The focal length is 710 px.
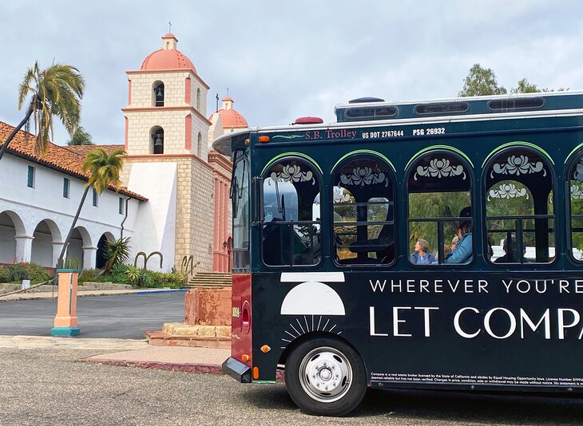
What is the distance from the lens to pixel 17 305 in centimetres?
2452

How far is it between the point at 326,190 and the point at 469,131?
1.50 metres

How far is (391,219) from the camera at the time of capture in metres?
6.89

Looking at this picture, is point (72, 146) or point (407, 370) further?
point (72, 146)

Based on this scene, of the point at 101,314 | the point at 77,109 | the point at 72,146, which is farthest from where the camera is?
the point at 72,146

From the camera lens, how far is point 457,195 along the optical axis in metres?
6.80

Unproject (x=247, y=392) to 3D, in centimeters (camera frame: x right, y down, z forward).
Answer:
(-50, 208, 823)

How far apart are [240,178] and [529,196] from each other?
2922mm

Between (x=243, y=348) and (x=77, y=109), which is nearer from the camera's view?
(x=243, y=348)

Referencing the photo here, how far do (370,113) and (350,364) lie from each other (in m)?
2.57

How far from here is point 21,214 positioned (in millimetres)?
35250

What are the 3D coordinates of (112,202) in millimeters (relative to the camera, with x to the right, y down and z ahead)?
(-11414, -686, 45375)

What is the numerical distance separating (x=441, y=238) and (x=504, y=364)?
4.25ft

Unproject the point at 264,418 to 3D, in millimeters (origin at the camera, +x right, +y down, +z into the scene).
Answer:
(-254, 1950, 6758)

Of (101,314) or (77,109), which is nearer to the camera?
(101,314)

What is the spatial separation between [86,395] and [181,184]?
142 feet

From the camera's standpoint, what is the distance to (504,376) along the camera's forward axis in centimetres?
655

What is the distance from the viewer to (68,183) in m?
40.2

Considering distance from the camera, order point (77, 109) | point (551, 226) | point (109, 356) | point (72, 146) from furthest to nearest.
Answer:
point (72, 146), point (77, 109), point (109, 356), point (551, 226)

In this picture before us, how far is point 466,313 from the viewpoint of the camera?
6.69m

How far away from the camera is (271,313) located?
7.11m

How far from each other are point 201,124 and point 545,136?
4808 centimetres

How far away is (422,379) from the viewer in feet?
22.1
